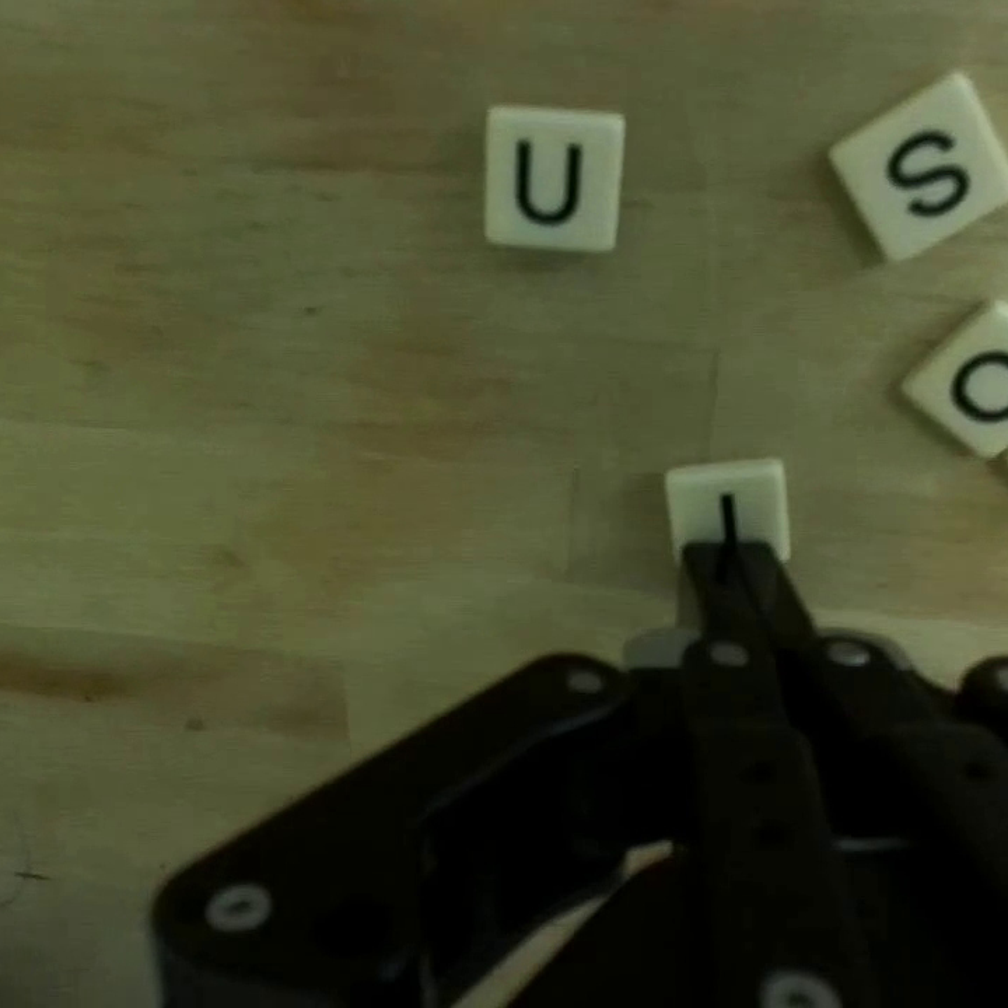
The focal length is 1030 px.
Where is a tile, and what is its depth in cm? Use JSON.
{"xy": [924, 165], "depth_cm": 13.5}
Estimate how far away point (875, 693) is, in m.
0.118
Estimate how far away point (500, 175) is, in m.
0.142
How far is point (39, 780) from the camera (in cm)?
22.7
